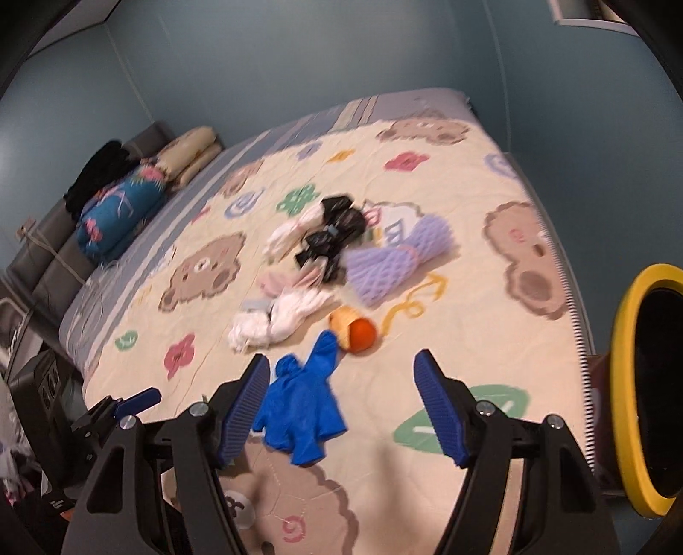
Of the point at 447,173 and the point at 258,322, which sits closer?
the point at 258,322

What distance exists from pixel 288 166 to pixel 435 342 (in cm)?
61.6

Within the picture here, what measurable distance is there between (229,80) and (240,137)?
50.2cm

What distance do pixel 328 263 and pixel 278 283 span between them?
0.272ft

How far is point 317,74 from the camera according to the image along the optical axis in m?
1.226

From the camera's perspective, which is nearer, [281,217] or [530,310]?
[530,310]

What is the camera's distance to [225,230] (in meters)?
0.557

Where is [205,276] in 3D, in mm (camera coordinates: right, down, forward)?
(-269, -29, 468)

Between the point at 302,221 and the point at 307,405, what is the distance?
279mm

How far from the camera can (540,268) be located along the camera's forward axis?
22.1 cm

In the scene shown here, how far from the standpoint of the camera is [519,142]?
1.048m

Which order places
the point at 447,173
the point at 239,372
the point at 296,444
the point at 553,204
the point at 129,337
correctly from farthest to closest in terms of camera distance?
the point at 553,204 > the point at 129,337 > the point at 447,173 > the point at 239,372 > the point at 296,444

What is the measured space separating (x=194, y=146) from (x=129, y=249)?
0.901m

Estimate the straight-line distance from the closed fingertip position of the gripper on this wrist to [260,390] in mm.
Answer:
45

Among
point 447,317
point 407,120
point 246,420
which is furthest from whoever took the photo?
point 407,120

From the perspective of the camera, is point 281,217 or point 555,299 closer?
point 555,299

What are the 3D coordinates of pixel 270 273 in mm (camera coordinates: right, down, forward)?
(-107, -25, 383)

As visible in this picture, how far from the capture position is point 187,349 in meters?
0.344

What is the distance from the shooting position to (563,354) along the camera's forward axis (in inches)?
6.33

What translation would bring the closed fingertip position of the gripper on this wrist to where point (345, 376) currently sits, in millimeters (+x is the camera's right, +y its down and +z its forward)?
(2, 44, 109)

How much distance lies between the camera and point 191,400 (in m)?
0.275

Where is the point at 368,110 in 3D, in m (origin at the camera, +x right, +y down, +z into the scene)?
(0.124, -0.843, 1.020)

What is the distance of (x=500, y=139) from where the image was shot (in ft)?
4.115

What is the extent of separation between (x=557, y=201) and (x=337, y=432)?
1.151 m

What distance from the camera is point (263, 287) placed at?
374 millimetres

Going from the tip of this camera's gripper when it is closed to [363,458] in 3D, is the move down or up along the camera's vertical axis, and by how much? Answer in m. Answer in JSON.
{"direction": "down", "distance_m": 0.096}

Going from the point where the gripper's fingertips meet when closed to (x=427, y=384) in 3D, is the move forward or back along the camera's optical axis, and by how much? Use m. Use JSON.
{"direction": "back", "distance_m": 0.026}
